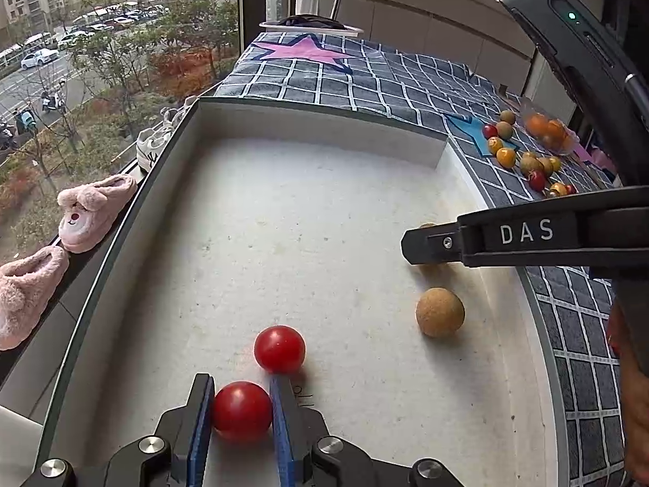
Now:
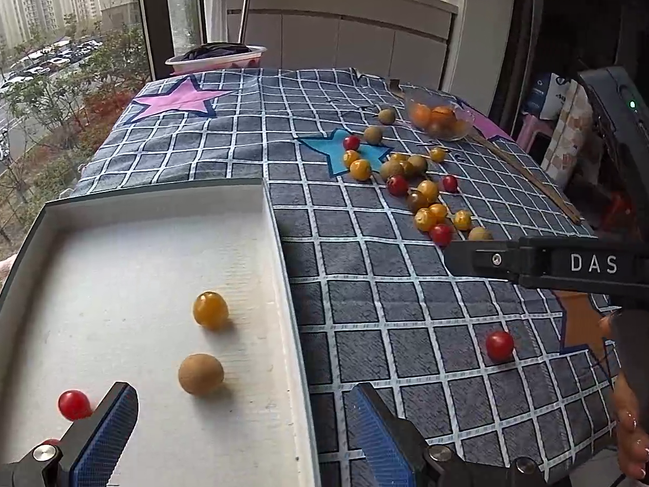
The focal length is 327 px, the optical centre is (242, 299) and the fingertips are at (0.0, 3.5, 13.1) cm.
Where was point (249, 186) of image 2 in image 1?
[433, 139]
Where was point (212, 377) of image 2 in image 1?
[456, 317]
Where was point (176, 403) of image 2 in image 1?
[406, 346]
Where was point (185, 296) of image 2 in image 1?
[383, 230]
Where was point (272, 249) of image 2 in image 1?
[472, 201]
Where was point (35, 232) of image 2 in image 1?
[186, 125]
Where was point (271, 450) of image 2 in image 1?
[494, 407]
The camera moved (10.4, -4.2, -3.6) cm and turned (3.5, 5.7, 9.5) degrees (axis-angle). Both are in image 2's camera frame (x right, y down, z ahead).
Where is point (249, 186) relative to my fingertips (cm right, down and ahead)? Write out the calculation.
Match in image 1: (433, 139)
Lens distortion: too large to triangulate
Estimated depth: about 26.7 cm
Right of the camera: about 0.6 cm
Down from the camera: about -9.6 cm
From the fingertips = (right, down, depth) - fingertips = (0.6, -9.6, 26.7) - (0.0, 3.5, 13.1) = (0.6, -13.1, 13.6) cm
Between the fingers? no
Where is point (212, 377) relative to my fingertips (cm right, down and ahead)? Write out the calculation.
Match in image 1: (456, 317)
Lens distortion: too large to triangulate
Estimated depth: about 17.3 cm
Right of the camera = (x - centre x) * depth / focal length = (212 - 242) * 17.3 / 327 = -1.6 cm
Down from the camera = (y - centre y) * depth / focal length = (377 - 299) * 17.3 / 327 = 4.1 cm
From the fingertips = (right, down, depth) - fingertips = (-1.6, 4.1, 17.3) - (0.0, 3.5, 13.1) = (-1.6, 0.6, 4.2) cm
Between the fingers? no
